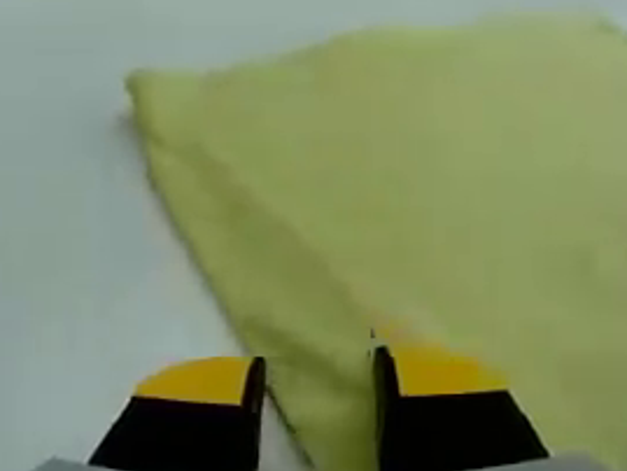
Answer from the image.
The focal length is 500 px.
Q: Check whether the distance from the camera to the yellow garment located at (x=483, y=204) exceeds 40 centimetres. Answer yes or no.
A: no
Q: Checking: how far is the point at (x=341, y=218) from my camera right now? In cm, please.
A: 16.7 centimetres
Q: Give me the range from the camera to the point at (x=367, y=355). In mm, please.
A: 136 millimetres
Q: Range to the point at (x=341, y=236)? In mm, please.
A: 162 millimetres
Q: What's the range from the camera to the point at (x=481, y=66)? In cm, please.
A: 24.3 centimetres
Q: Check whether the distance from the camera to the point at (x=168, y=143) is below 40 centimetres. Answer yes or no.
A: yes
